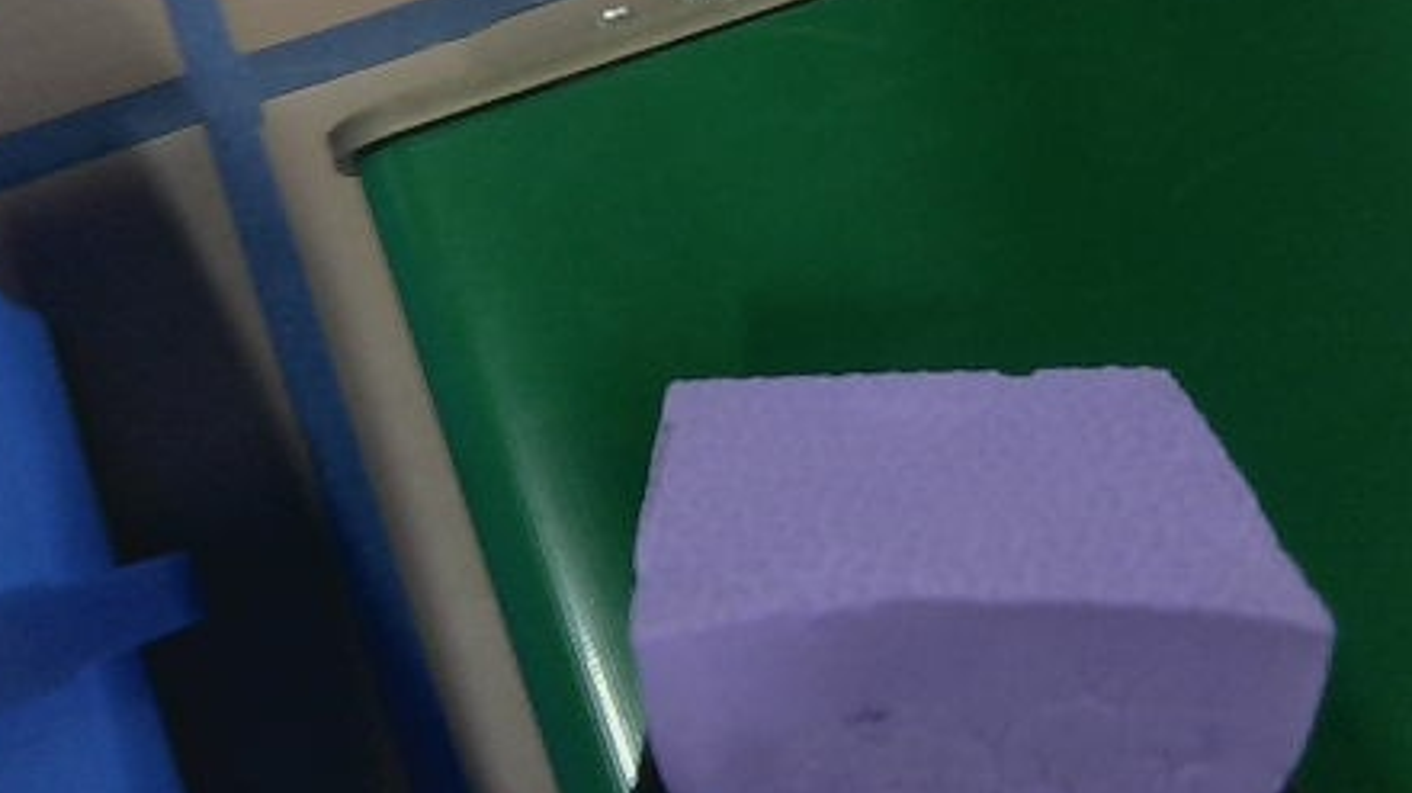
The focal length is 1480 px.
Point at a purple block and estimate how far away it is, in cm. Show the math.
Pixel: (967, 695)
Opposite edges: (643, 699), (1320, 699)
Apparent size = 1320 − 643 = 677 px
Physical size ≈ 6.0 cm
Distance from the camera = focal length × physical size / apparent size = 1480 × 6.0 / 677 = 13.1 cm
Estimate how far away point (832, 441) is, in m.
0.161
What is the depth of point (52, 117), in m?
0.283
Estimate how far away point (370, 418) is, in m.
0.281
